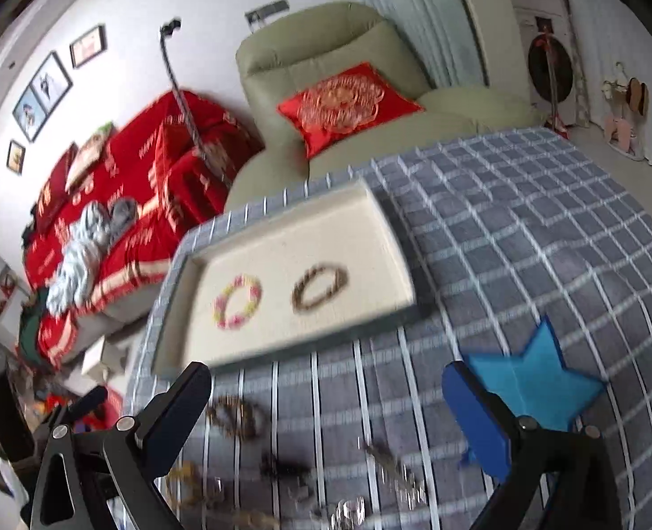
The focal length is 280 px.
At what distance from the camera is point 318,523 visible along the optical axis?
0.131 meters

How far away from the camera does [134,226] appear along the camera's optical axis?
3.794ft

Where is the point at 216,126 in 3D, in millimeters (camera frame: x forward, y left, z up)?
(1227, 568, 737)

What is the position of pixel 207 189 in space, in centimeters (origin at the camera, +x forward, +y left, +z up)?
(83.8, 39.3, 25.8)

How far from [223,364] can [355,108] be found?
845 millimetres

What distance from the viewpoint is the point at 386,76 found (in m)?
0.938

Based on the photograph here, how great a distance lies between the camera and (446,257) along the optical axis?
250 mm

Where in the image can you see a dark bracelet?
(237, 419)

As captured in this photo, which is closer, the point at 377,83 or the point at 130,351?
the point at 377,83

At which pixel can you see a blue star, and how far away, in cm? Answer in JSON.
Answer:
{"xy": [538, 384], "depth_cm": 14.0}

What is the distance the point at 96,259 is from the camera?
1.033 m

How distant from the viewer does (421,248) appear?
0.269m

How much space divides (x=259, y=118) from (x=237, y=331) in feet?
3.583

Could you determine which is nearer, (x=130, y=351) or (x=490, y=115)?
(x=490, y=115)

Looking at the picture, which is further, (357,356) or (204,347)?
(204,347)

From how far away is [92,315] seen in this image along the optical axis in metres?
1.089

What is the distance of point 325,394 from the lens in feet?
0.670

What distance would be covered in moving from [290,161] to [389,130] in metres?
0.314

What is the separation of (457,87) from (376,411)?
1065mm
